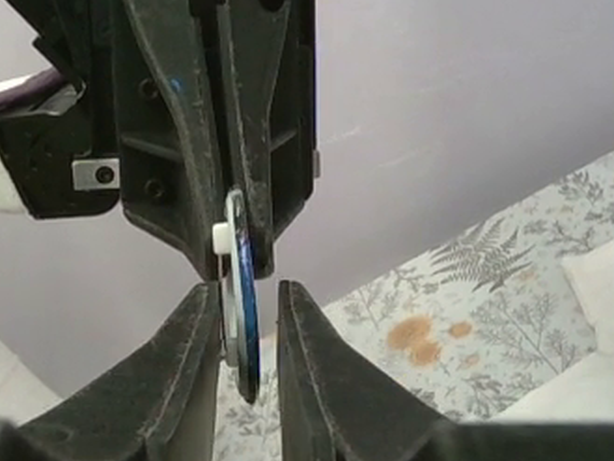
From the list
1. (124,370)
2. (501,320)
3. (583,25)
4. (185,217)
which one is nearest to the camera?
(124,370)

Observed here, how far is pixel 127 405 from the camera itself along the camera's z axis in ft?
0.273

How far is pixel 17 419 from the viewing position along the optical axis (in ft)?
1.728

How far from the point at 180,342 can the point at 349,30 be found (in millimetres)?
697

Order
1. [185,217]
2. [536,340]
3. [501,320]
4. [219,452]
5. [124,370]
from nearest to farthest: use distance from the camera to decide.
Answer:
[124,370], [185,217], [536,340], [501,320], [219,452]

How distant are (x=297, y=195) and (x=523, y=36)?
0.637 metres

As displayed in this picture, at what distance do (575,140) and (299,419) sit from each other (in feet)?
2.688

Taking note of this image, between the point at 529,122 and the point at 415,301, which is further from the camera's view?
the point at 529,122

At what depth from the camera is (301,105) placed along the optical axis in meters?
0.227

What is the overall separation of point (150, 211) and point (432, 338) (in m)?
0.516

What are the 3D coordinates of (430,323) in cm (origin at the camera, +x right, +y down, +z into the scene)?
(11.5, 8.8, 70.8)

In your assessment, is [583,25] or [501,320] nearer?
[501,320]

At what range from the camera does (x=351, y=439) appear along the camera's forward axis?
0.073 metres

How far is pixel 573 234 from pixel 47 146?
525 mm

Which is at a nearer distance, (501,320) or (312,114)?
(312,114)

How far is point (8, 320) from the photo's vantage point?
875mm

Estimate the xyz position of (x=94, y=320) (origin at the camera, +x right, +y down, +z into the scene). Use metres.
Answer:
(-0.261, 0.109, 0.885)

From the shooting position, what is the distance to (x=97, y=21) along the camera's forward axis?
0.221m

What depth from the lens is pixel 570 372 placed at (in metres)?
0.570

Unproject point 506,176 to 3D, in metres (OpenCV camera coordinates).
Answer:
(0.225, -0.062, 0.848)

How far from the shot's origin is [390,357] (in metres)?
0.696

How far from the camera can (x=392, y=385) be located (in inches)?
3.70

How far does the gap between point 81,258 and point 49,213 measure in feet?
1.677
